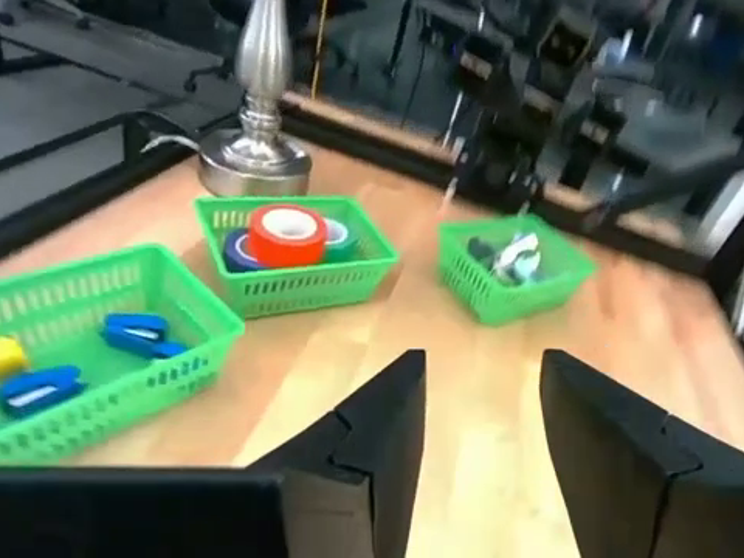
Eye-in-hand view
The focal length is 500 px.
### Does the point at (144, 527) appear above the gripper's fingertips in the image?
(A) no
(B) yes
A

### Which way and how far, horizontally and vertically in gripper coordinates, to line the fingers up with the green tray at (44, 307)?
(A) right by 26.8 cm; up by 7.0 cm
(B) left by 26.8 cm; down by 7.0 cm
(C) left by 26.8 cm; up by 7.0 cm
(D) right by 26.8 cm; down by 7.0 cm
B

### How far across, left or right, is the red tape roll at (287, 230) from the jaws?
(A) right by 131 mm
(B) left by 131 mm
B

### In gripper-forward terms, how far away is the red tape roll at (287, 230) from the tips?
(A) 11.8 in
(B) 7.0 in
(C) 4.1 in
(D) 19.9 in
A

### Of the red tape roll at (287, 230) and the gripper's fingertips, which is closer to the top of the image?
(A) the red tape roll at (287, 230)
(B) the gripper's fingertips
A

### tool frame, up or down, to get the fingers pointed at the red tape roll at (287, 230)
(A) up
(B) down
B

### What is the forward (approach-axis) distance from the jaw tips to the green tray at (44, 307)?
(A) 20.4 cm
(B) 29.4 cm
A

